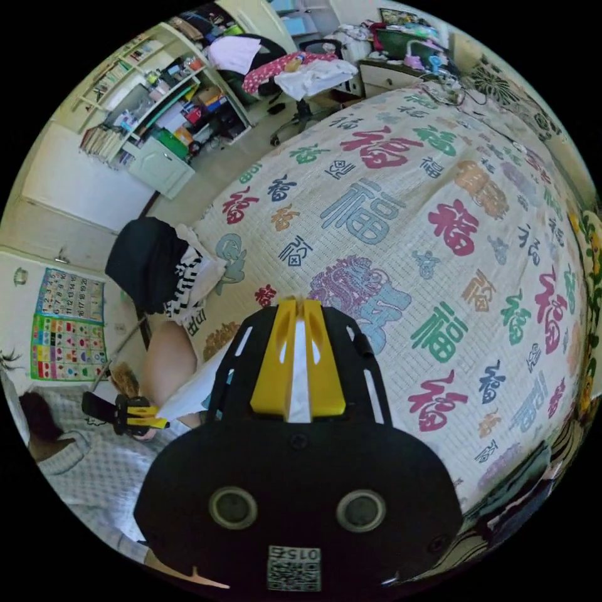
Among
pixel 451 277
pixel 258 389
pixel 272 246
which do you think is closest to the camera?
pixel 258 389

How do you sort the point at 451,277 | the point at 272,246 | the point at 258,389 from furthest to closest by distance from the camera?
the point at 272,246, the point at 451,277, the point at 258,389

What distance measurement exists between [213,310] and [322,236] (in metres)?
0.384

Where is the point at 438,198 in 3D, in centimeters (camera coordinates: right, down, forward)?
(37.6, -29.3, 33.9)

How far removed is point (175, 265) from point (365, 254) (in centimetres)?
49.6

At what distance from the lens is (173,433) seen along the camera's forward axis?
0.409 meters

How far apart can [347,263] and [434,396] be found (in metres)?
0.376

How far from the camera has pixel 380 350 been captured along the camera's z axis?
0.356 metres

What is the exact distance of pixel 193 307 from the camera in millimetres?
498

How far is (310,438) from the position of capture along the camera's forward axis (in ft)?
0.149

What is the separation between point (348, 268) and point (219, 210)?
520 millimetres

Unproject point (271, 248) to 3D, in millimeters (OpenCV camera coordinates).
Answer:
(-82, -161, 470)

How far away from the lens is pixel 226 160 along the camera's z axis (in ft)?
4.907

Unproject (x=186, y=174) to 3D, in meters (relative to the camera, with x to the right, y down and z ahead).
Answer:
(-1.488, -1.697, 1.610)

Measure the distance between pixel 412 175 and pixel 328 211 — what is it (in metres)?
0.290

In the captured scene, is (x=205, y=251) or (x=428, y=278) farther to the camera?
(x=205, y=251)

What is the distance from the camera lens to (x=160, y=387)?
17.33 inches

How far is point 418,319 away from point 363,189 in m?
0.371

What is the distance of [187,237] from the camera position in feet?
1.838

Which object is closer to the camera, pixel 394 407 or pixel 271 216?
pixel 394 407

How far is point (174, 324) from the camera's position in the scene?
1.779 ft

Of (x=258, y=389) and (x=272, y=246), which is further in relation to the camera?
(x=272, y=246)

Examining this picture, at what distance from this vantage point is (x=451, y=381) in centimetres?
29.0
